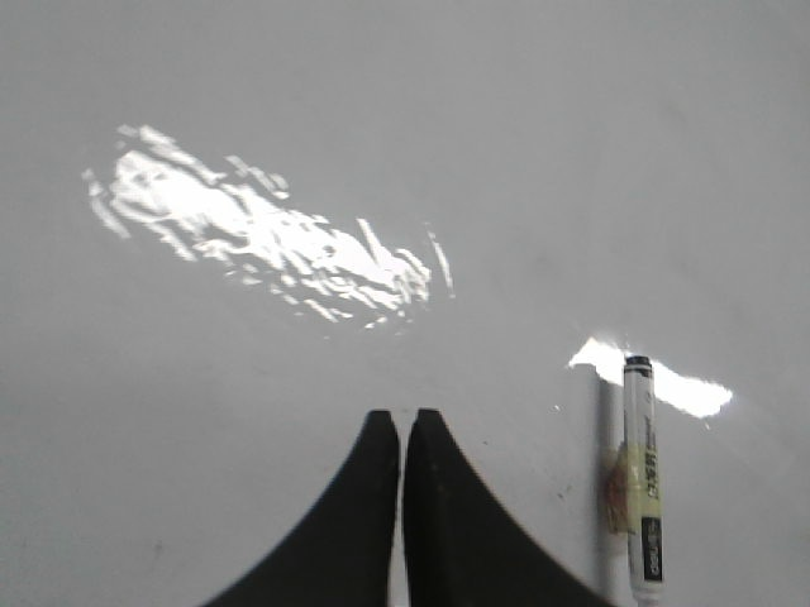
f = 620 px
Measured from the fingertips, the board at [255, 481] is 12.8 cm away.
